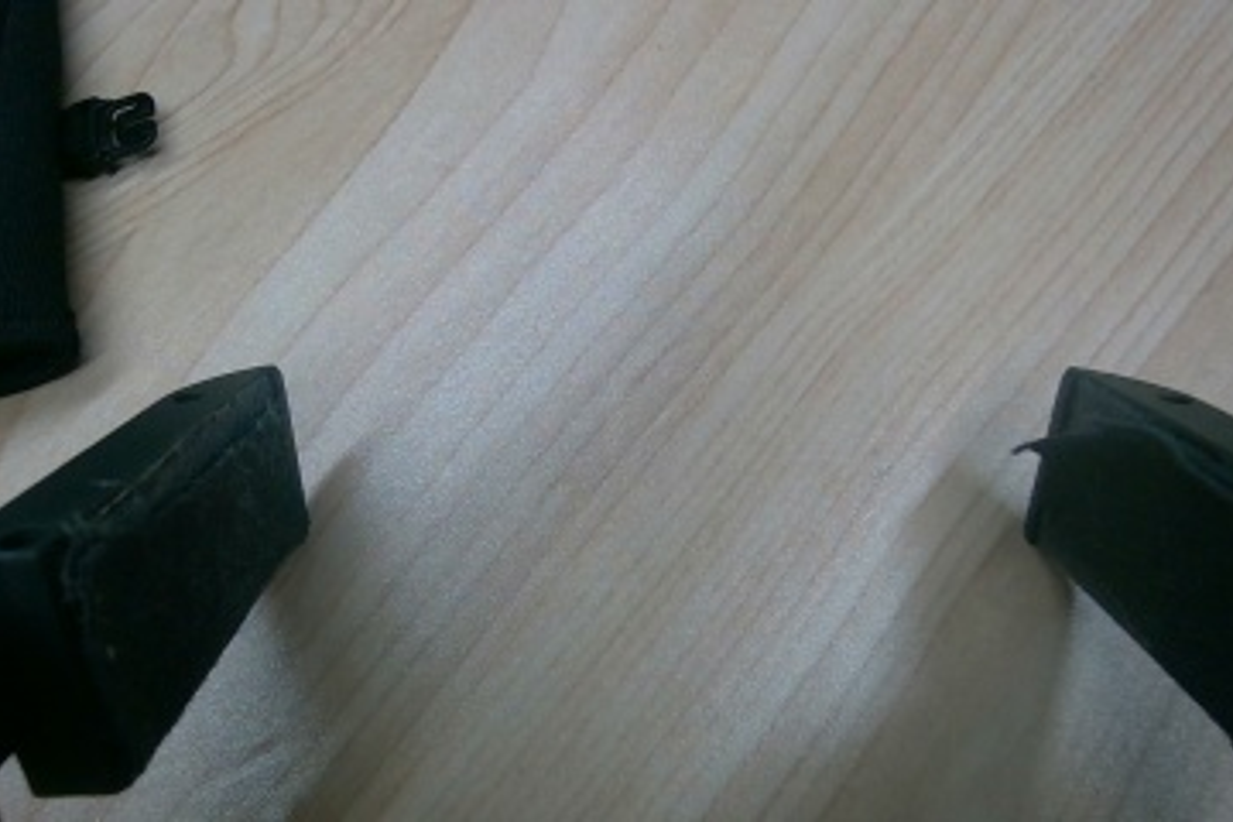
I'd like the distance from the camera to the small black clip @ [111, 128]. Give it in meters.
Around 0.115 meters.
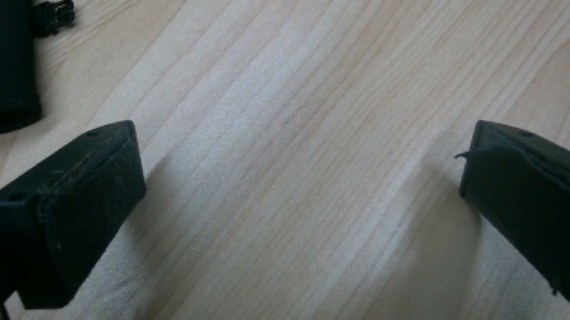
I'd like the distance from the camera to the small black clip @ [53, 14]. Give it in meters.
Around 0.115 meters.
